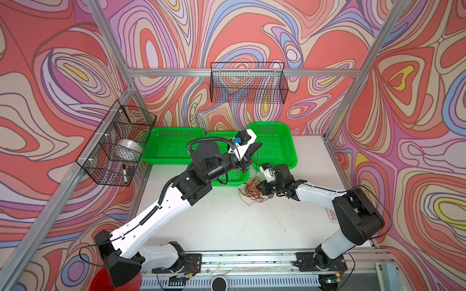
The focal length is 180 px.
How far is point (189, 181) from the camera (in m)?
0.47
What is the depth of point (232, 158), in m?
0.52
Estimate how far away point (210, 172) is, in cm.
49.5
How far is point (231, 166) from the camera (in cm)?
52.0
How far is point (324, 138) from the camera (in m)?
1.27
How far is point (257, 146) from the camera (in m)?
0.55
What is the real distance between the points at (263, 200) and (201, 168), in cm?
55.6
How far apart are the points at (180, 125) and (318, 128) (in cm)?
96.5
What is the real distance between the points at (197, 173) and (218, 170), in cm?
6.2
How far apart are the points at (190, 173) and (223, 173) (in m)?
0.10
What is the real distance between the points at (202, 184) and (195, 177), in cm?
3.0
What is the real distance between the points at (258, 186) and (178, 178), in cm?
51.6
